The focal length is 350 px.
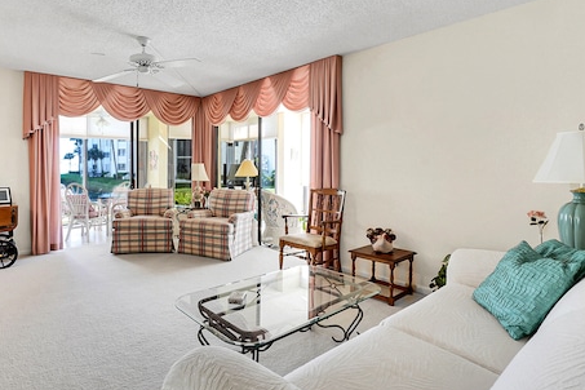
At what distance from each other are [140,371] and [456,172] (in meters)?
3.00

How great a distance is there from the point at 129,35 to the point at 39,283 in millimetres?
2743

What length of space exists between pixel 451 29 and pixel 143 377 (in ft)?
12.1

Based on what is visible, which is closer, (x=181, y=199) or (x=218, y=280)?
(x=218, y=280)

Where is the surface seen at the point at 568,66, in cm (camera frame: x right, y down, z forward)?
(200, -96, 280)

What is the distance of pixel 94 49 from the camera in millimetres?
3508

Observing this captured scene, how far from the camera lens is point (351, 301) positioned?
8.03 feet

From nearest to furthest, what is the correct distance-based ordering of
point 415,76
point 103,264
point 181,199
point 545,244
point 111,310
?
point 545,244 < point 111,310 < point 415,76 < point 103,264 < point 181,199

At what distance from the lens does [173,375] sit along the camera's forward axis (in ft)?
3.09

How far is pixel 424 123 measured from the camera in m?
3.54

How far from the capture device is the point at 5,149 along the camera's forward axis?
4.23m

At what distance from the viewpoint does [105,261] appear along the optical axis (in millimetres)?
4330

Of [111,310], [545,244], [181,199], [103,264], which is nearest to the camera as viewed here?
[545,244]

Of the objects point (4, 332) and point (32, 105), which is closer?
point (4, 332)

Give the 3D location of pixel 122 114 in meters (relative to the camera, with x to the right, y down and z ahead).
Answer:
(-2.73, -1.29, 5.19)

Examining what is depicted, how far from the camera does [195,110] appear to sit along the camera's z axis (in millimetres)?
6219

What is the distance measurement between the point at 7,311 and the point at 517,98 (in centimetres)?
457

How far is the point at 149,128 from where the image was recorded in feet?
23.1

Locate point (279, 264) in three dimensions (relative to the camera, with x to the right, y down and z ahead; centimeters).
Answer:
(-19, 82, 432)

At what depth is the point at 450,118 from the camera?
3385mm

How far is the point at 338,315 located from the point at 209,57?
3106 millimetres

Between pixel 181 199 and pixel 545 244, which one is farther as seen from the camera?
pixel 181 199

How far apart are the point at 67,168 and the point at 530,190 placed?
6.72m
